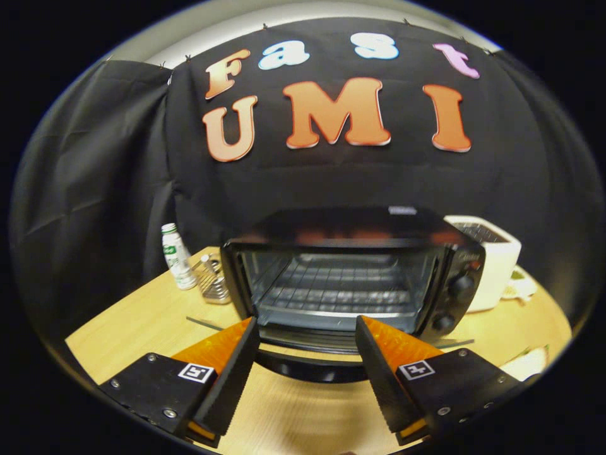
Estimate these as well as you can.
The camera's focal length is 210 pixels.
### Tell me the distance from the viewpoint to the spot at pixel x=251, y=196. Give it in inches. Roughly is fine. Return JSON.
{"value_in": 29}

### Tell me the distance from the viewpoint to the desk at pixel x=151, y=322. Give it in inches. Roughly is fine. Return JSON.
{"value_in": 11}

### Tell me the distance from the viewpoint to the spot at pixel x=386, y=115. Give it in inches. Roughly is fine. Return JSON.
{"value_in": 20}

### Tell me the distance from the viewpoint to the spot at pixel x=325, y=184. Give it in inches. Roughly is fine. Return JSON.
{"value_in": 26}

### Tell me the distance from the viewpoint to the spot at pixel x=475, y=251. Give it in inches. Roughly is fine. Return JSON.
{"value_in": 6}

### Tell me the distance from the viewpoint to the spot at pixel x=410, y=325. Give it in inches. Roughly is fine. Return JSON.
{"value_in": 9}

